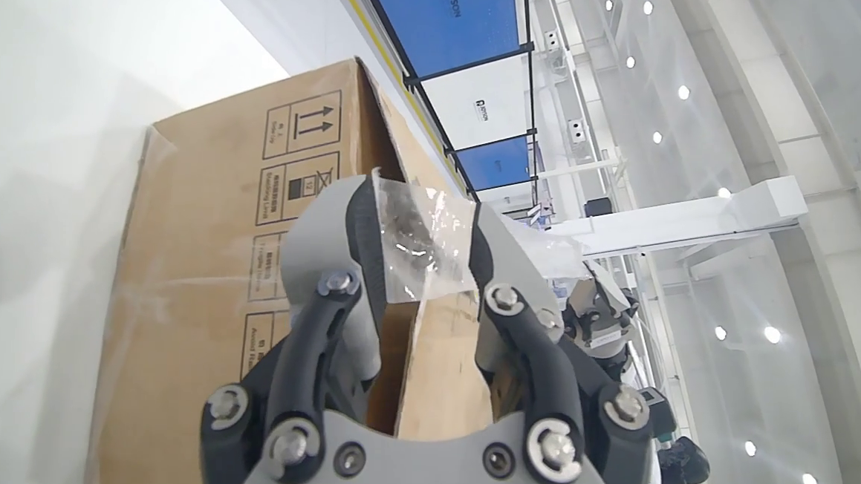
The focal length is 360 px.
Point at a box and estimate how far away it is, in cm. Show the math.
Location: (229, 173)
Edge pixels: (87, 476), (358, 63)
Apparent size = sqrt((358 - 87)**2 + (476 - 63)**2) = 494 px
Physical size ~ 25.4 cm
Depth = focal length * physical size / apparent size = 360 * 25.4 / 494 = 18.5 cm
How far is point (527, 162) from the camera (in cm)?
515.7
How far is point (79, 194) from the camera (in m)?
0.194
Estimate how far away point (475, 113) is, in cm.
391.5
